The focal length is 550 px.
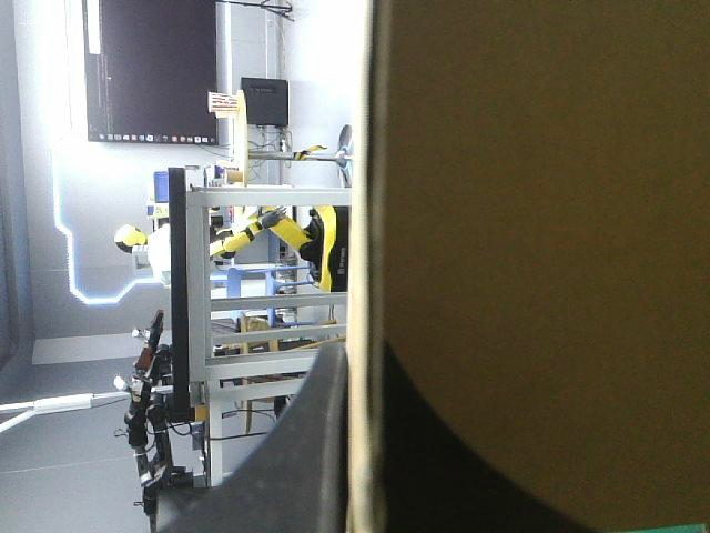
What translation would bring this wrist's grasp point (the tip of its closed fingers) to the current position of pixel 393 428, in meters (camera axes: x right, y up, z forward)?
(0.005, 0.003, -0.038)

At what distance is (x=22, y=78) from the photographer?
5033 mm

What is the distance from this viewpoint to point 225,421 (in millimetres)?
2125

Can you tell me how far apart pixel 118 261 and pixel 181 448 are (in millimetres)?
3561

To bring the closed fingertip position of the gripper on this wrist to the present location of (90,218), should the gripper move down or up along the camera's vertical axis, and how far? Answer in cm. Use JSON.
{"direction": "up", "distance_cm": 23.4}

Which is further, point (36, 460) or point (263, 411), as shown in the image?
point (36, 460)

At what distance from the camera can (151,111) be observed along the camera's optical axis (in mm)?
5338

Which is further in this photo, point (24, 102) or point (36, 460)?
point (24, 102)

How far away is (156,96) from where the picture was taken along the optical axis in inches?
209.93

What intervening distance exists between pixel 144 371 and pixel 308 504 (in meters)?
2.113

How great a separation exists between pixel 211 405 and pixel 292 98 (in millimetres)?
4028

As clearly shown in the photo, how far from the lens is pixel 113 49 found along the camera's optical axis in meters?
5.166

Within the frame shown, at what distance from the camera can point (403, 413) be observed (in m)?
0.086

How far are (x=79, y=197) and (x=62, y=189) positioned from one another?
0.515 feet

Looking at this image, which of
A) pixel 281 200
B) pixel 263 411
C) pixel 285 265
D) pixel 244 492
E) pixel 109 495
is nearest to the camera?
pixel 244 492

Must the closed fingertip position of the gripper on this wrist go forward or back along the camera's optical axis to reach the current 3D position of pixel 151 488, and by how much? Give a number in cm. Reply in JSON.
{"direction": "forward", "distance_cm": 185.2}

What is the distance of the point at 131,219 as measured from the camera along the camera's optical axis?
5457mm

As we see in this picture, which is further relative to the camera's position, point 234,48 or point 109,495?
point 234,48

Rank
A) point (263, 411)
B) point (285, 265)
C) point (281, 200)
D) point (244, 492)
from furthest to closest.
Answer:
1. point (285, 265)
2. point (263, 411)
3. point (281, 200)
4. point (244, 492)

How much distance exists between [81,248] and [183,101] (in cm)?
173.9

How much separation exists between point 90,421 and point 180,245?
9.796ft

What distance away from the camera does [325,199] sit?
203.2cm

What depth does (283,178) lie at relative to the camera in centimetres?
533.4

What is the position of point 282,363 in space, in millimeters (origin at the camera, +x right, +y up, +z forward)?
(-240, -437, 1925)

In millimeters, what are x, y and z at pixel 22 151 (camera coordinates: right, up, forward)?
(-3040, 812, 5137)

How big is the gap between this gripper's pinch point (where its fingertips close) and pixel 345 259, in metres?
3.286

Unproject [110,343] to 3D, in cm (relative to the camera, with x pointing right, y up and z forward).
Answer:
(-238.1, -103.7, 547.5)
